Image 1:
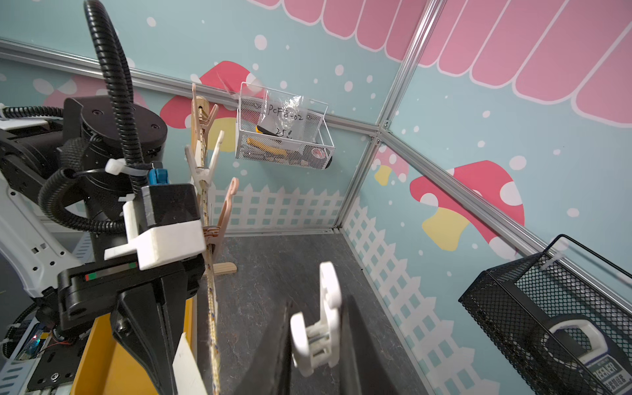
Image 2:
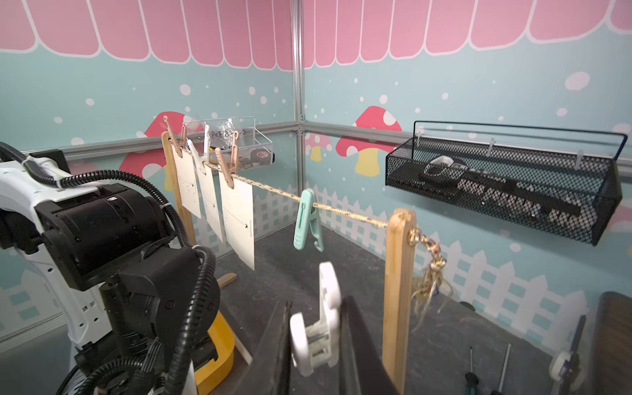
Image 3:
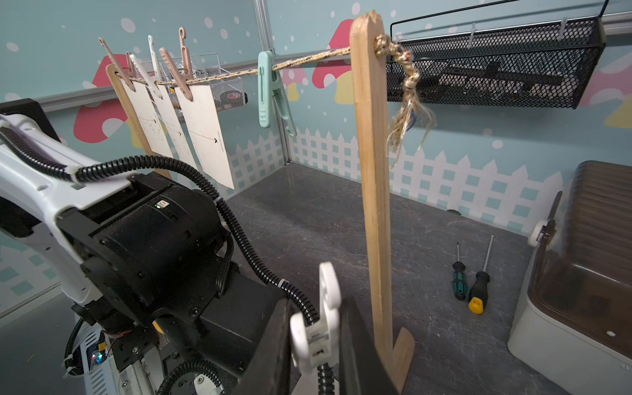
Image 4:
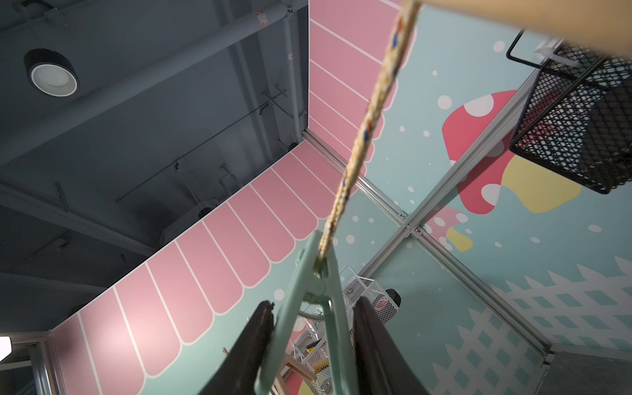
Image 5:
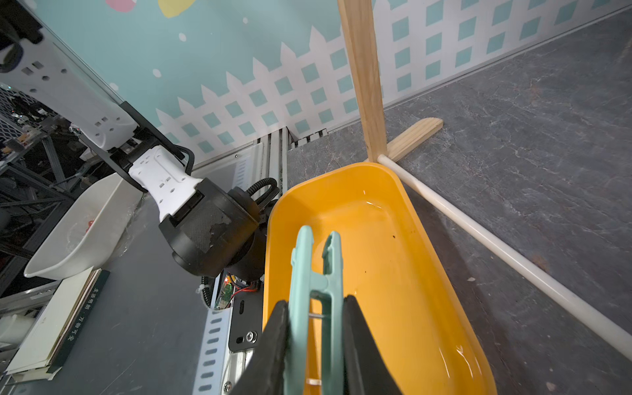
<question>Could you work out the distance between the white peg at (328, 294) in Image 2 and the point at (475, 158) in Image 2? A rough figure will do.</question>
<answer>About 622 mm</answer>
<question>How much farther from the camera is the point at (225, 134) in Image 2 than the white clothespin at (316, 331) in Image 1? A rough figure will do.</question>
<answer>648 mm</answer>
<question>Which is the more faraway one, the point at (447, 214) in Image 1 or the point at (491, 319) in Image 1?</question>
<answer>The point at (447, 214) in Image 1</answer>
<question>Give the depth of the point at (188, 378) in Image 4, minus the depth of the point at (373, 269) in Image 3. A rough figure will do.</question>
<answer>396 mm</answer>
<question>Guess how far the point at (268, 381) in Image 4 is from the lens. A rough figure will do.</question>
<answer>About 71 mm</answer>
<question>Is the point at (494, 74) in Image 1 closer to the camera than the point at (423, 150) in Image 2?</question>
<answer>Yes</answer>
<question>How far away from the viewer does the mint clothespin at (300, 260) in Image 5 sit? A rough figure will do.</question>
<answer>About 92 mm</answer>
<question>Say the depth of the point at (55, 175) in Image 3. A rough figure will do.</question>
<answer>About 161 mm</answer>
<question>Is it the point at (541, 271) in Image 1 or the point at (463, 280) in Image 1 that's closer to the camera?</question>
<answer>The point at (541, 271) in Image 1</answer>
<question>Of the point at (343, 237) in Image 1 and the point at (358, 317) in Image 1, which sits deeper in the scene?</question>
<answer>The point at (343, 237) in Image 1</answer>
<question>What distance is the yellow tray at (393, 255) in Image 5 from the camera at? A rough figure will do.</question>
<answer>About 259 mm</answer>
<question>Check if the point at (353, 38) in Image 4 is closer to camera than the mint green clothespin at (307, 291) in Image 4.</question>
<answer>No</answer>
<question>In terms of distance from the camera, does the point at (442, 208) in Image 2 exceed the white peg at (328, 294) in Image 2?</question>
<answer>Yes</answer>
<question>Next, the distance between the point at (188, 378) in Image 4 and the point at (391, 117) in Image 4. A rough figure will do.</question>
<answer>About 834 mm</answer>
